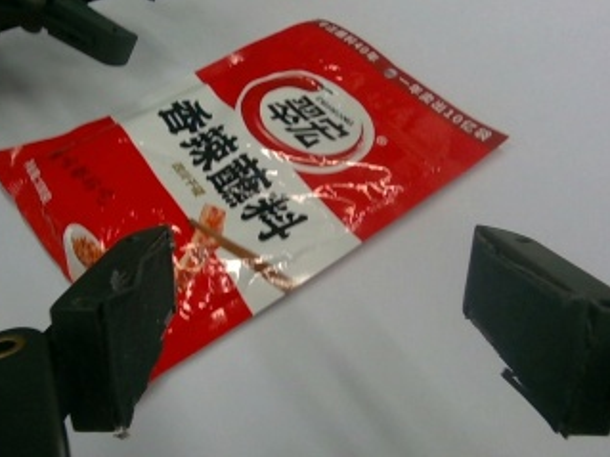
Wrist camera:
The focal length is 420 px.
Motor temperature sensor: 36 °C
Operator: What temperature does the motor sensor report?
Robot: 36 °C
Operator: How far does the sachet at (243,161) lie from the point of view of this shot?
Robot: 212 mm.
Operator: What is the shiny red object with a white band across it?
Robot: A seasoning packet
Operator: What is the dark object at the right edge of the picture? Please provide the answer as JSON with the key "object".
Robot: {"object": "gripper finger"}
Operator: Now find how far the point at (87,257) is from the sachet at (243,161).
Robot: 87 mm.
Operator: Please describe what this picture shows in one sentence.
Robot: A red and white packet printed with Chinese characters lies on a plain pale surface, with the dark jaws of a gripper visible at the edges of the view.
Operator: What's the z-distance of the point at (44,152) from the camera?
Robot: 212 mm.
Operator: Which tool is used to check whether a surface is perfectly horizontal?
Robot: A spirit level
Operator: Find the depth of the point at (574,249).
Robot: 194 mm.
